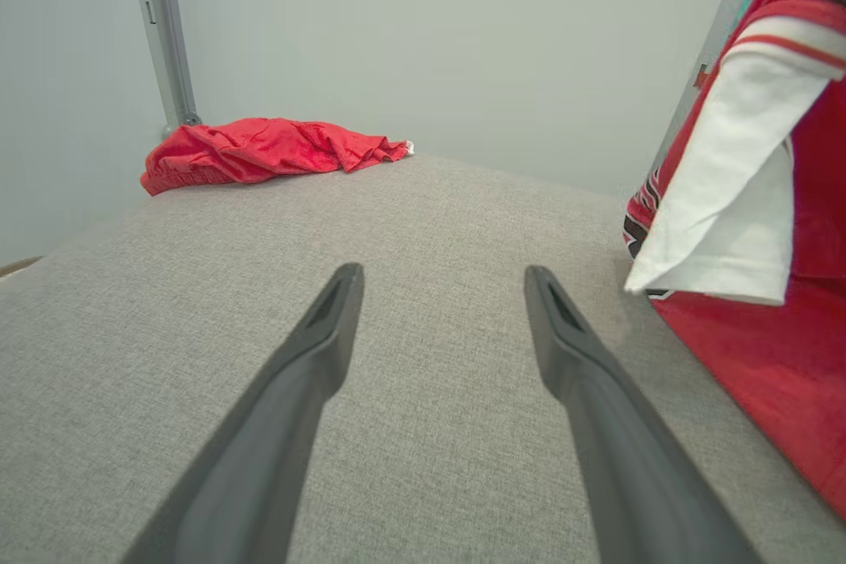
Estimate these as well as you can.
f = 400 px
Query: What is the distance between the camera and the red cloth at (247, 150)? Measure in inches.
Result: Roughly 14.4 inches.
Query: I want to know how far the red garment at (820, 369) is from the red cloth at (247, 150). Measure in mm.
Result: Best guess: 447 millimetres.
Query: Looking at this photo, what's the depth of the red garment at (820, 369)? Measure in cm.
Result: Depth: 21.7 centimetres.
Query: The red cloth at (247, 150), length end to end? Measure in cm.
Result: Probably 23.7 centimetres.
